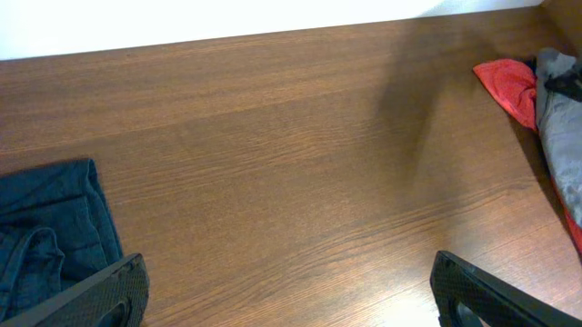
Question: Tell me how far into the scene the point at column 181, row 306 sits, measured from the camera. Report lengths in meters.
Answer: 0.359 m.

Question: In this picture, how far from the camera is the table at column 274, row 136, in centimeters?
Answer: 47.1 cm.

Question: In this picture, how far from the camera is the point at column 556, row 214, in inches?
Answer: 21.8 in.

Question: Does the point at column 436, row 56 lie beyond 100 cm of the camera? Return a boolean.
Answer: False

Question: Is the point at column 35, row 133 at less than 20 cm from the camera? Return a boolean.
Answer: False

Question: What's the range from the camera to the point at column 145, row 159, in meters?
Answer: 0.412 m.

